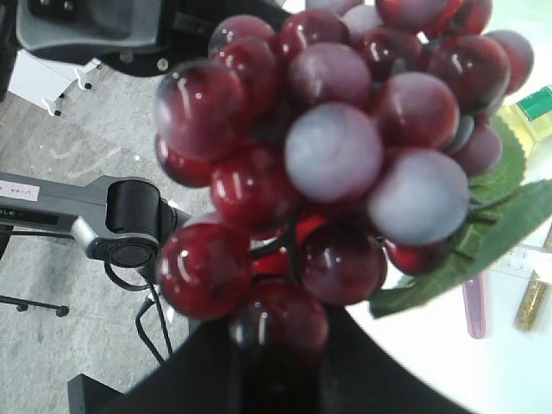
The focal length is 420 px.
the spot at (86,293) further than 310 cm from cam
Return JSON.
Answer: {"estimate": false}
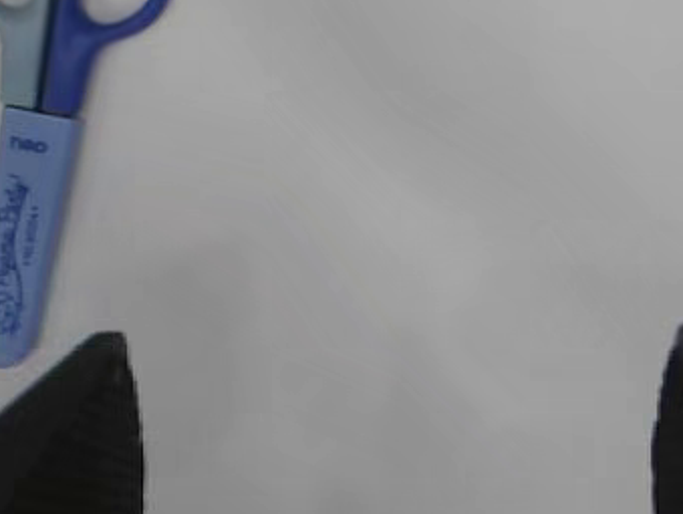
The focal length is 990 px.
the spot at (303,232) further than 21 cm from cam
Return JSON.
Answer: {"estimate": true}
